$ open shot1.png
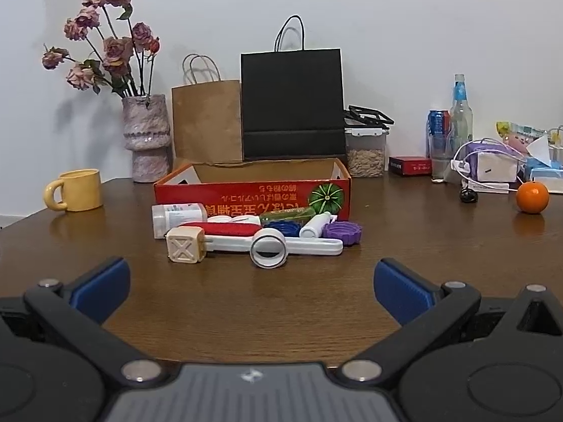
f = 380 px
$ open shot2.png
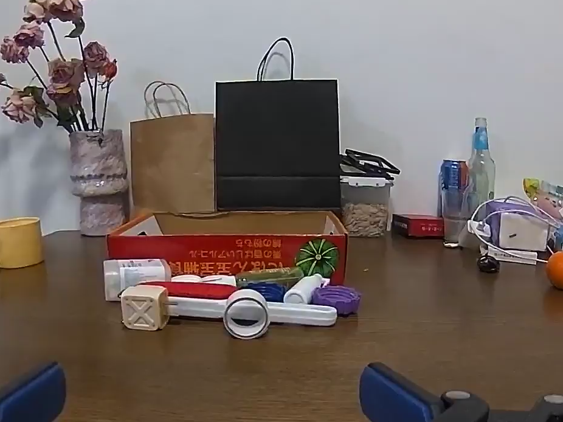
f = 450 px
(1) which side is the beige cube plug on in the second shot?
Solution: left
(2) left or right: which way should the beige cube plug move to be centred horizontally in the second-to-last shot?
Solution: right
